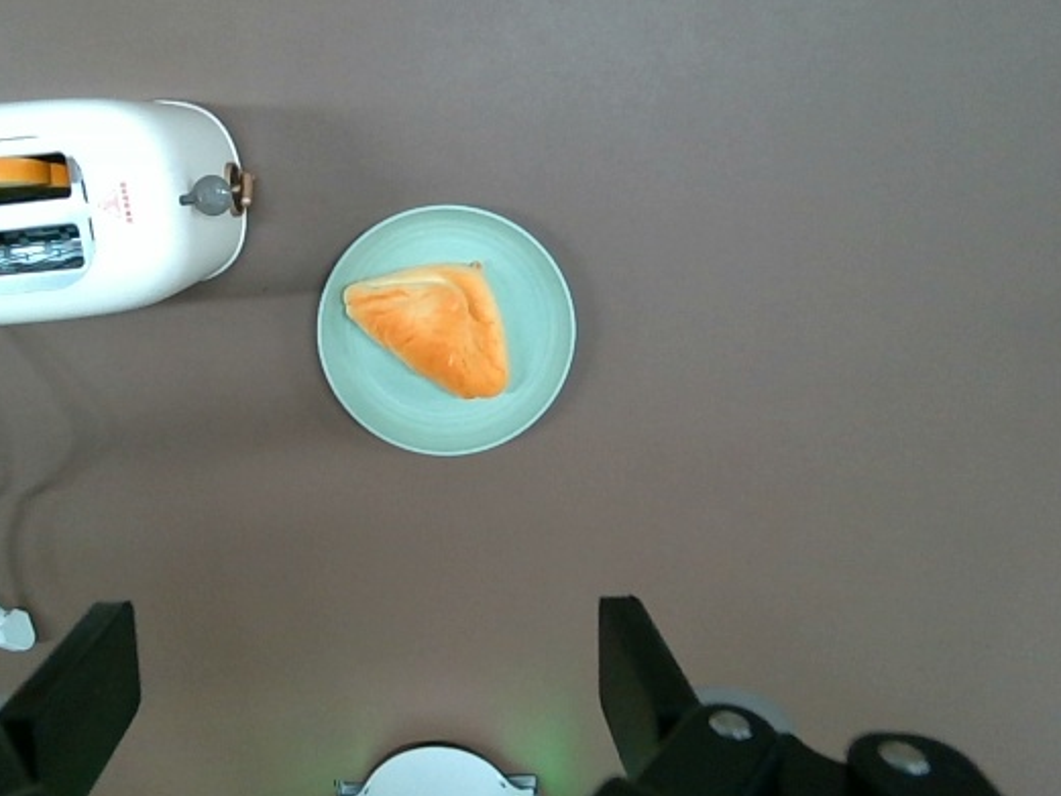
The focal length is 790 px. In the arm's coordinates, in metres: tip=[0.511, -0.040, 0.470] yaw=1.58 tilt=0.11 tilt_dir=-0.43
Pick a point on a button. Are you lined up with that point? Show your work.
Button: at (206, 196)
Spot straight below the gripper: (441, 258)
Offset right in the image ≈ -0.136 m
Offset up in the image ≈ 0.059 m
Image right, in the arm's axes = (cos(yaw), sin(yaw)) = (cos(1.58), sin(1.58)) = (-0.009, 1.000)
Image up, in the arm's axes = (-sin(yaw), cos(yaw)) = (-1.000, -0.009)
Move = offset right * image right + offset up * image up = -0.136 * (-0.009, 1.000) + 0.059 * (-1.000, -0.009) = (-0.058, -0.137) m
Target = tip + move = (0.511, -0.040) + (-0.058, -0.137) = (0.453, -0.177) m
Distance to move = sqrt((-0.058)^2 + (-0.137)^2) = 0.149 m
Lined up (within 0.02 m)? 0.149 >= 0.02, so no
